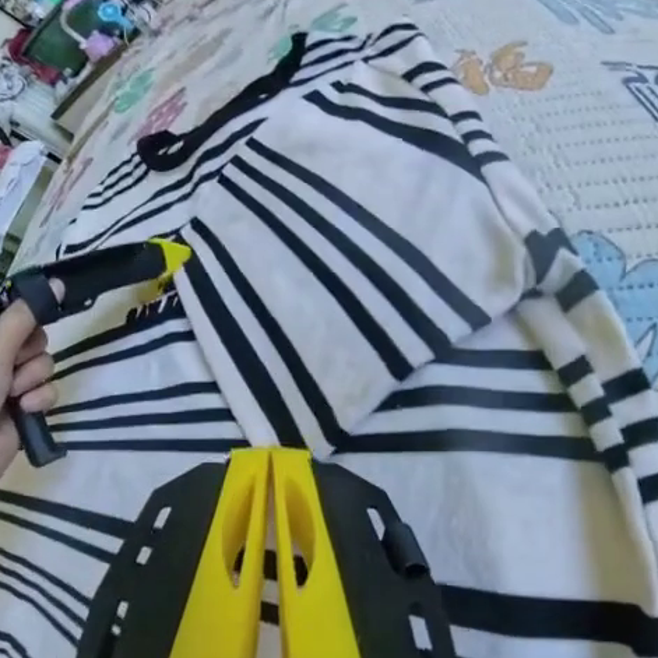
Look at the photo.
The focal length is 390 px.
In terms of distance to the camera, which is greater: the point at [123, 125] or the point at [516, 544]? The point at [123, 125]
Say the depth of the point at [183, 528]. 0.074 meters
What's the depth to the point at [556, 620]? 0.082 meters
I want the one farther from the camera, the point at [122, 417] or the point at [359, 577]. The point at [122, 417]
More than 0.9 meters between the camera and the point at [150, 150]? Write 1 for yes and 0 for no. 0
